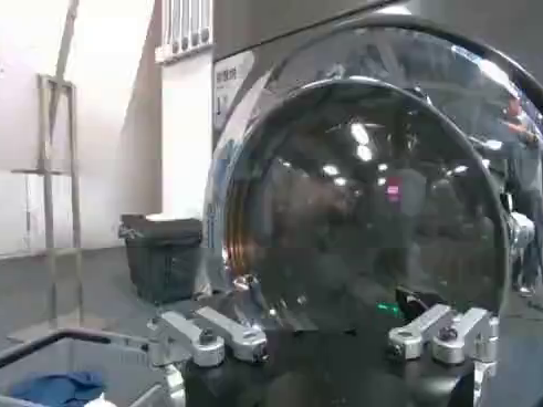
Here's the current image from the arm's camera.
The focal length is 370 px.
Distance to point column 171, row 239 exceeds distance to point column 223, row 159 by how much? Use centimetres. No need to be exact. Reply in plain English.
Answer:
The depth of point column 171, row 239 exceeds that of point column 223, row 159 by 140 cm.
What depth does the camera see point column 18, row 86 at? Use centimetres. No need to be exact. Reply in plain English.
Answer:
Measured from the camera, point column 18, row 86 is 137 cm away.
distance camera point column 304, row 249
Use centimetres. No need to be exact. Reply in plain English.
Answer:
The range from the camera to point column 304, row 249 is 60 cm.
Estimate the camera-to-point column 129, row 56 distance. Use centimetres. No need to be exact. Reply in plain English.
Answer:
From the viewpoint of this photo, point column 129, row 56 is 165 cm away.
